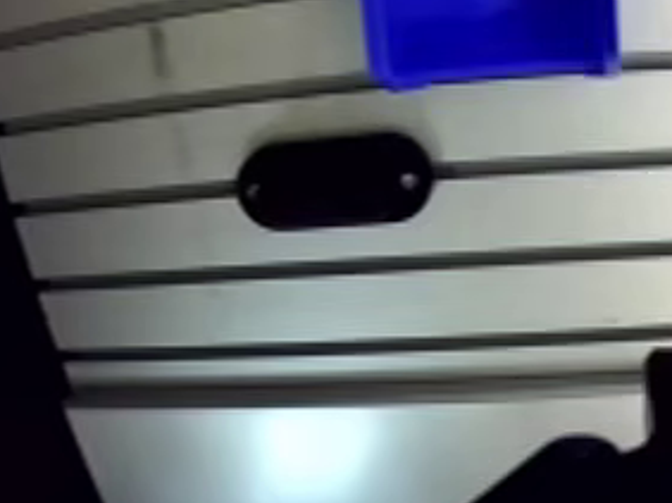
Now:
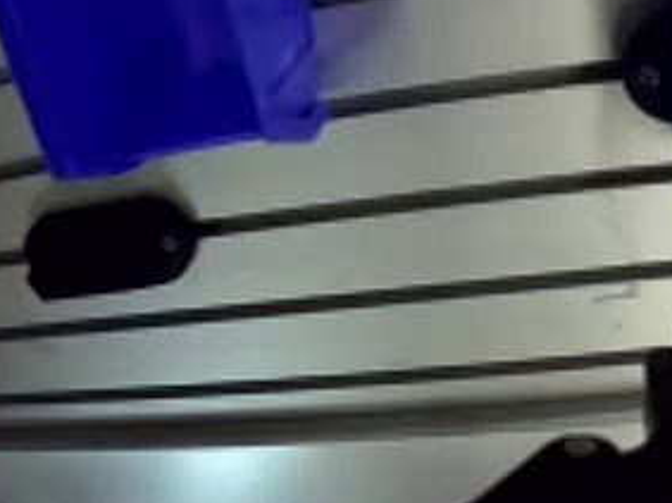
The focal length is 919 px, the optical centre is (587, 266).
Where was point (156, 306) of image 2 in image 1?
[364, 250]
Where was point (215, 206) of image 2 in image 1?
[462, 148]
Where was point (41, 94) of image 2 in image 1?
out of view
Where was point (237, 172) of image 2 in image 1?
[497, 115]
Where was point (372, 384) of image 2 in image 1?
[574, 344]
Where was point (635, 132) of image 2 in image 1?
out of view
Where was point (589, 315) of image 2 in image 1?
out of view
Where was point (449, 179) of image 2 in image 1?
out of view
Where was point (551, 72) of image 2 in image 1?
out of view
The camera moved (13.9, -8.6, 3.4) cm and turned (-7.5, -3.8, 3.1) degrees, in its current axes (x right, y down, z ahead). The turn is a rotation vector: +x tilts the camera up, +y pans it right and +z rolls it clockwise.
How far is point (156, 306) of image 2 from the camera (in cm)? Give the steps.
Same point in image 1: (364, 250)
Lens distortion: too large to triangulate
Depth ≈ 44.3 cm
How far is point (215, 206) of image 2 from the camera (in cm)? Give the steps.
Same point in image 1: (462, 148)
Lens distortion: too large to triangulate
Depth ≈ 40.9 cm
